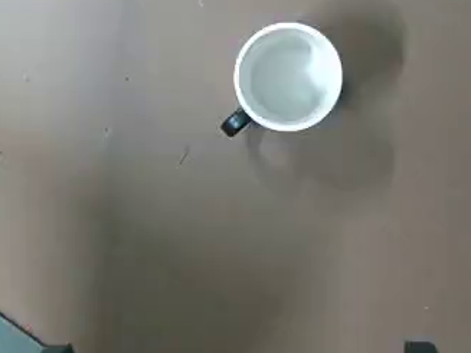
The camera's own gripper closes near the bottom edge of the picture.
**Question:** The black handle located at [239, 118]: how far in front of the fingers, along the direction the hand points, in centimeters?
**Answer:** About 36.5 centimeters, forward only.

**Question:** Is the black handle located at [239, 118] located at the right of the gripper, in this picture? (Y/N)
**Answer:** N

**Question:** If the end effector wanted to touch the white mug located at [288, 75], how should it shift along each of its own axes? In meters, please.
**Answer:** Go 0.020 meters right, 0.086 meters up and 0.428 meters forward.

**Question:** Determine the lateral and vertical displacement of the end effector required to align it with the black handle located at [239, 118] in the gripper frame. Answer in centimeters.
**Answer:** Go 2.6 centimeters left and 4.5 centimeters up.

